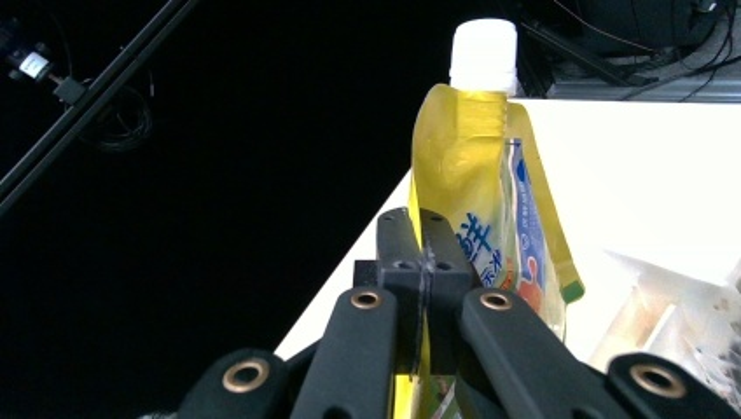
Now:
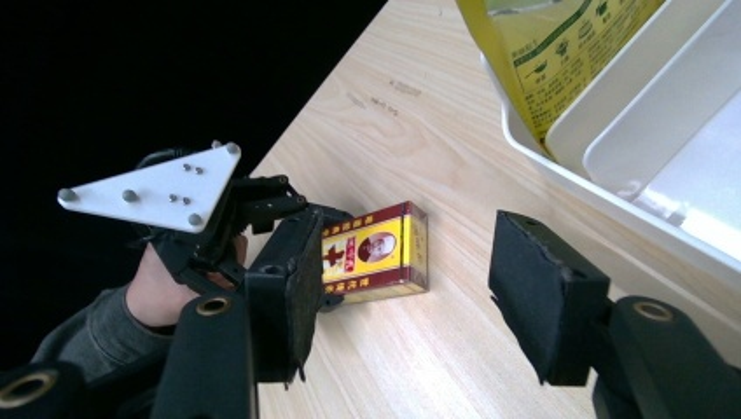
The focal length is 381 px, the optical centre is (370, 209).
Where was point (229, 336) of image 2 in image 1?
on the gripper
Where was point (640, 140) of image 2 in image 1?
out of view
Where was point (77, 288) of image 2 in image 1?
out of view
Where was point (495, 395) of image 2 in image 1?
out of view
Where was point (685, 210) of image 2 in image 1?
out of view
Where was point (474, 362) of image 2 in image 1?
out of view
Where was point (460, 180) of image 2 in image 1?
out of view
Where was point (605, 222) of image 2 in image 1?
out of view
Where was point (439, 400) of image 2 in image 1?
out of view
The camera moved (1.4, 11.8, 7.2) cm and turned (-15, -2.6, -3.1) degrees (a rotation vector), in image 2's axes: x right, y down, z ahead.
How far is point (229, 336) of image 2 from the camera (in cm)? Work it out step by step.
In image 1: it moves with the camera, so can't triangulate
Depth ≈ 6.1 cm
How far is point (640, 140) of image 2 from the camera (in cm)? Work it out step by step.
In image 1: out of view, so can't triangulate
Depth ≈ 17.0 cm
